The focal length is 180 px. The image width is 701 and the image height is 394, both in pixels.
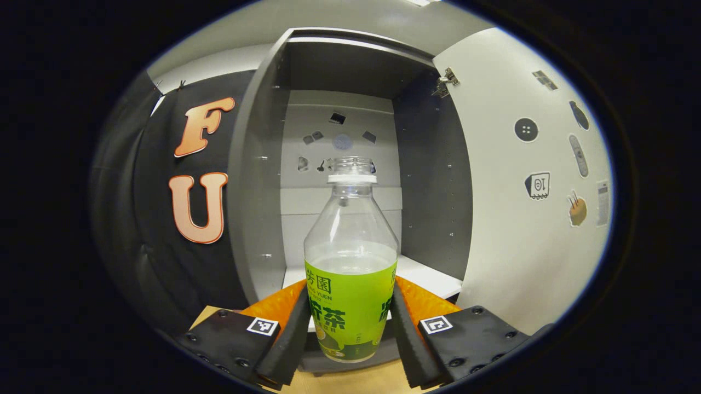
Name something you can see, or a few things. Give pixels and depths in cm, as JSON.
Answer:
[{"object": "bottle", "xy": [350, 284], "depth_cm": 8.6}, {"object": "cabinet", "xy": [257, 191], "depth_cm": 22.6}]

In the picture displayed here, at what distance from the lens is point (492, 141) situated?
202mm

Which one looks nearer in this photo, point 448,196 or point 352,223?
point 352,223

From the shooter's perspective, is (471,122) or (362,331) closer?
(362,331)

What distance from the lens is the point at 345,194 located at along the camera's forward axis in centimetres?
11.0

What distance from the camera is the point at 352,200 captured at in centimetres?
10.9

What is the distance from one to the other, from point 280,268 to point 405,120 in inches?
22.77

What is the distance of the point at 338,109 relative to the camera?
1.672ft

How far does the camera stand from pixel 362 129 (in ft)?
1.718

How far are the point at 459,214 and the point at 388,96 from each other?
52.2 centimetres

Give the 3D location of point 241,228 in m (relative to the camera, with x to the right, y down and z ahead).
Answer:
(-0.113, 0.035, 0.157)

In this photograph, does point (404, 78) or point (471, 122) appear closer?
point (471, 122)

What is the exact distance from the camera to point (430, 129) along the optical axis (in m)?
0.376

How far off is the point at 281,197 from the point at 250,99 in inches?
12.63

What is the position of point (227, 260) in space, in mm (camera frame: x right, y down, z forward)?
(-483, 275, 530)

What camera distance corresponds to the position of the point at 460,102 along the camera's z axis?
0.251 metres

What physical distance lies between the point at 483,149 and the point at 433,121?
181 mm

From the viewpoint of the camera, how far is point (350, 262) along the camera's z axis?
0.091 meters
